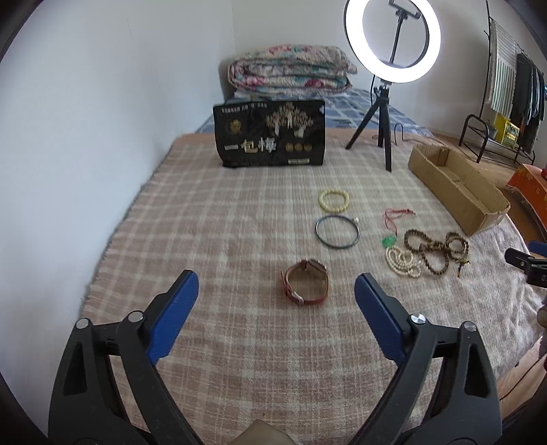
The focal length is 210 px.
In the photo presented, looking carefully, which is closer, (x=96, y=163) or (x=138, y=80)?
(x=96, y=163)

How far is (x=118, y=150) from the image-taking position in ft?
1.132

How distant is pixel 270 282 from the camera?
0.864 feet

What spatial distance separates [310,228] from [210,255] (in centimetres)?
15.8

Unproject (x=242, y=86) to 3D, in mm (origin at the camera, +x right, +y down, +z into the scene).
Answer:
(-179, -733, 1028)

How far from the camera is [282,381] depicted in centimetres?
17.2

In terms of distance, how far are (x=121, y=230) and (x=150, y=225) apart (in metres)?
0.071

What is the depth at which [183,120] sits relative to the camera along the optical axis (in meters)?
0.638

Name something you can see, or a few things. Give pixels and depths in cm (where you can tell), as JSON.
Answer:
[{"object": "black printed bag", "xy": [268, 134], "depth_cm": 42.8}, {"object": "pearl strand", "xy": [402, 262]}, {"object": "long brown bead necklace", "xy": [436, 249]}, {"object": "cream bead bracelet", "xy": [334, 199]}, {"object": "plaid blanket", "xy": [222, 219], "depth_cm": 34.9}, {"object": "dark bangle", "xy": [338, 231]}]

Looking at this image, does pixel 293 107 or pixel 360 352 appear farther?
pixel 293 107

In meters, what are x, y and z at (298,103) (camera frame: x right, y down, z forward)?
(0.049, -0.225, 0.380)

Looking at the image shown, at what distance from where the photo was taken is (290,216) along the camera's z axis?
347 mm

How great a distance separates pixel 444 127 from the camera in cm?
150.4

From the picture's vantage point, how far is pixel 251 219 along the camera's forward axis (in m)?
0.345

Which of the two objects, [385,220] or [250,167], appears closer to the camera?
[385,220]

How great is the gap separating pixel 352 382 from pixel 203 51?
114.5cm

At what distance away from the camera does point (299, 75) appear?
101.0 cm

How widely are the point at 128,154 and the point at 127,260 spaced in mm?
247
